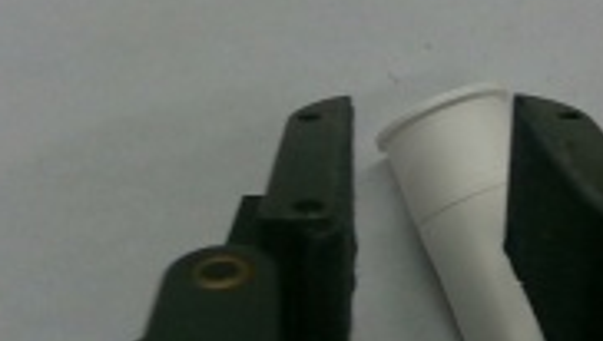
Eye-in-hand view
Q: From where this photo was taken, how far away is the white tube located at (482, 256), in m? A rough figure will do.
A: Somewhere near 0.12 meters.
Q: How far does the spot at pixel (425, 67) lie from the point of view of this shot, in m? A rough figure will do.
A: The camera is 0.16 meters from the spot at pixel (425, 67).
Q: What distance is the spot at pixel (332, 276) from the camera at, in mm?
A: Maybe 77 millimeters.
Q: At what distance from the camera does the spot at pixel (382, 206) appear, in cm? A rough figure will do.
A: Maybe 15 centimeters.
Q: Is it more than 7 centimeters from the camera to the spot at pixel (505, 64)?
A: Yep
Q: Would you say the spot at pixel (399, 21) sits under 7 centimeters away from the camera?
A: Nope
